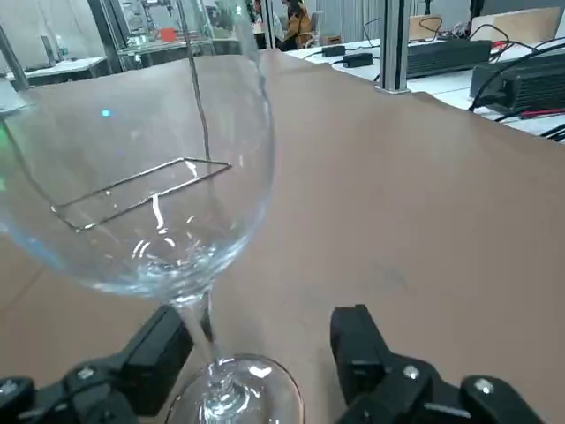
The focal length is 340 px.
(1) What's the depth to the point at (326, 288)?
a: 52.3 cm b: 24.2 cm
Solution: b: 24.2 cm
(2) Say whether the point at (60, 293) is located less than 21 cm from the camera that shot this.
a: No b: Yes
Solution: a: No
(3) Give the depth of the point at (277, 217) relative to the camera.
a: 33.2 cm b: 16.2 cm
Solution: a: 33.2 cm
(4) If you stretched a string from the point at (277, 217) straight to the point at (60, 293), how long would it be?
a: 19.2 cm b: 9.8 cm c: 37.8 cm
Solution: a: 19.2 cm
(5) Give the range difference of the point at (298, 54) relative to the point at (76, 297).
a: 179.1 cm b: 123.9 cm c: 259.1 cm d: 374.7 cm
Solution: b: 123.9 cm
